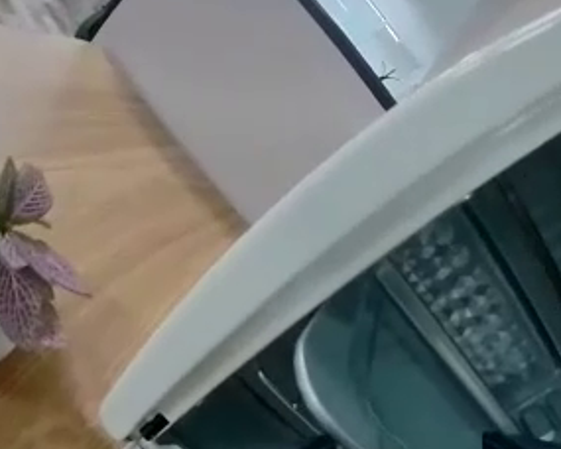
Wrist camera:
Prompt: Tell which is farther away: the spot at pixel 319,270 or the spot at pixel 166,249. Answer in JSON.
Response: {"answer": "spot at pixel 166,249"}

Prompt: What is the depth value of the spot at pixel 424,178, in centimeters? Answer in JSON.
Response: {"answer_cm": 6.5}

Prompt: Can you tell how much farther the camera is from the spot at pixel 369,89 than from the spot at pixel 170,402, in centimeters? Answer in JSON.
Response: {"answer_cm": 24.5}

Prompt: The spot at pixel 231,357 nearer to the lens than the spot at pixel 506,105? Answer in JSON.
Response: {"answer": false}

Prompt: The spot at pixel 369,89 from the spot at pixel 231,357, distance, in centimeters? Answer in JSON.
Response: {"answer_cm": 35.4}

